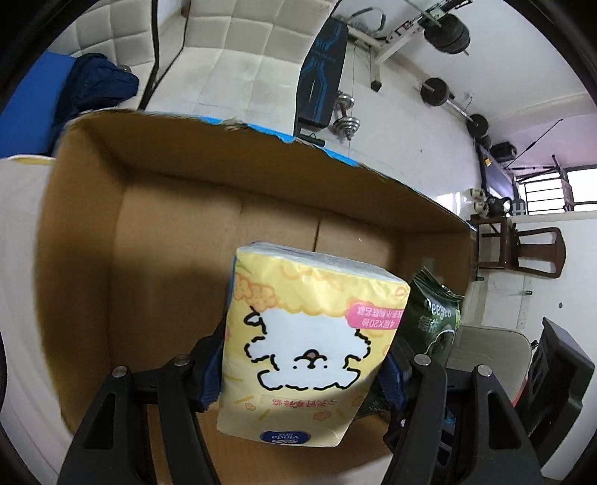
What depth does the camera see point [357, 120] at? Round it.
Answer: Depth: 100 cm.
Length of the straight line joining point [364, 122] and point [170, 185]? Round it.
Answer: ~130 cm
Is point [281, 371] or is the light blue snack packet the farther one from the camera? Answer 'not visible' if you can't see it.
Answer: not visible
